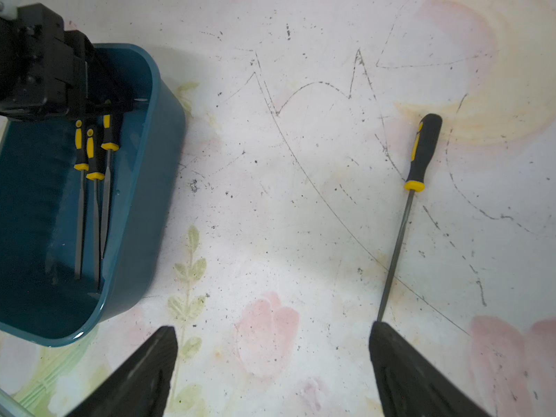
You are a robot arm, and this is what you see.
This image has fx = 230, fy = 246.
How far must the arm move sideways so the gripper is aligned with the teal storage box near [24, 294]?
=> The left/right gap between the gripper fingers and the teal storage box measures 24.8 centimetres to the left.
Is the gripper going to be short of the teal storage box even after moving 7.1 centimetres in the direction it points? Write 1 for yes and 0 for no.
=> 1
